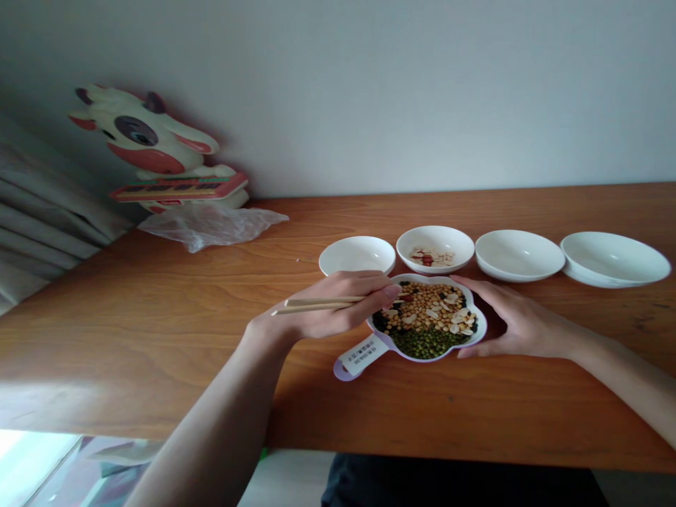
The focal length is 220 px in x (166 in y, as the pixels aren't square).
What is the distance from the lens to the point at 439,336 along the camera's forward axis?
24.2cm

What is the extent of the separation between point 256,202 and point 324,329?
54.9 centimetres

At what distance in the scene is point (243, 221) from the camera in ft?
1.65

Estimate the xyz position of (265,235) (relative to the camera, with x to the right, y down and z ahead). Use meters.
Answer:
(-0.153, -0.054, 0.530)

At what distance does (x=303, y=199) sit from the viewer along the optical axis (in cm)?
62.3

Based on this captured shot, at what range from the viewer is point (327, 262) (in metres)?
0.35

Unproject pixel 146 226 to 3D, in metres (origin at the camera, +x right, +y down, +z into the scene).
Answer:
(-0.354, -0.069, 0.502)

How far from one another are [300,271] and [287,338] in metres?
0.21

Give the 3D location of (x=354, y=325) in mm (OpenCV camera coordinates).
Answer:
(15, 85, 195)

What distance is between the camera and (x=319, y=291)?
0.22m

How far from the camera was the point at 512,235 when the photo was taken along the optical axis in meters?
0.28

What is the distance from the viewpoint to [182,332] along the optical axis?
371mm

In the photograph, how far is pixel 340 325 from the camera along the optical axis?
0.644 feet

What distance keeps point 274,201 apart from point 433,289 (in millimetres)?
521

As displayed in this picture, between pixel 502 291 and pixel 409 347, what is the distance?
146 mm

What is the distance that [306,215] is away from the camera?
1.844 feet

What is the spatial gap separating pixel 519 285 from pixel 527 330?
111 millimetres

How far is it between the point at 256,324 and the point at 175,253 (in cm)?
42.0
